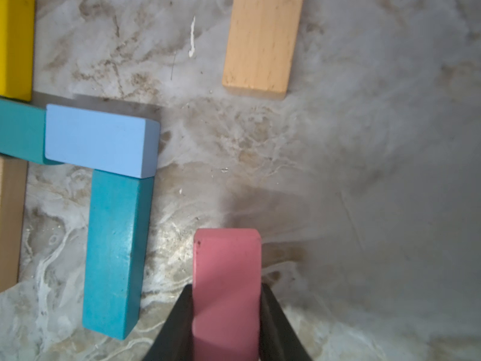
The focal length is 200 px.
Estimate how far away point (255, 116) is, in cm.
10.4
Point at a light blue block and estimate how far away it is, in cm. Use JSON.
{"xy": [101, 140], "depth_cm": 10.6}
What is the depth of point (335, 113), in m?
0.097
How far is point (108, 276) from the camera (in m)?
0.114
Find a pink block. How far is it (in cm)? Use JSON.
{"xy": [225, 250], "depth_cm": 8.3}
